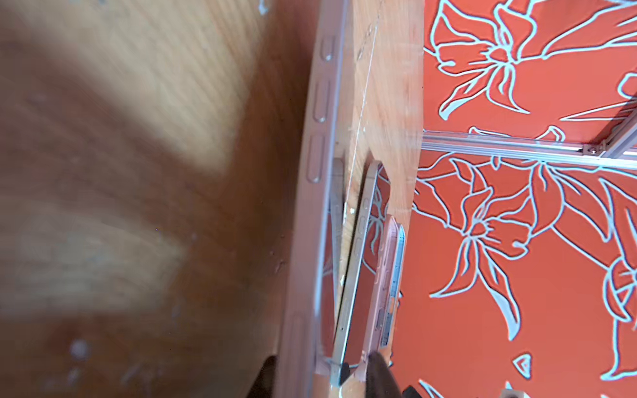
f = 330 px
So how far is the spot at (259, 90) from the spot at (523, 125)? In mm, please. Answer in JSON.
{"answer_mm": 795}

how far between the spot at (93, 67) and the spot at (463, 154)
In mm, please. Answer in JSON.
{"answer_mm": 875}

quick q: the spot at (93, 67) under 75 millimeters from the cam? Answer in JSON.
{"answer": true}

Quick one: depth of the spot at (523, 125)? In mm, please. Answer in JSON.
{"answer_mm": 722}

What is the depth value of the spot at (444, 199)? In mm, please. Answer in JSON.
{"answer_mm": 802}

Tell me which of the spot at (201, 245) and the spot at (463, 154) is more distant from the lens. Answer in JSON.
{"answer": "spot at (463, 154)"}

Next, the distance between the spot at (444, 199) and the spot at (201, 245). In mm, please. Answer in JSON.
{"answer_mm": 796}

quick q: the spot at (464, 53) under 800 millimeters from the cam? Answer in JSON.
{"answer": true}

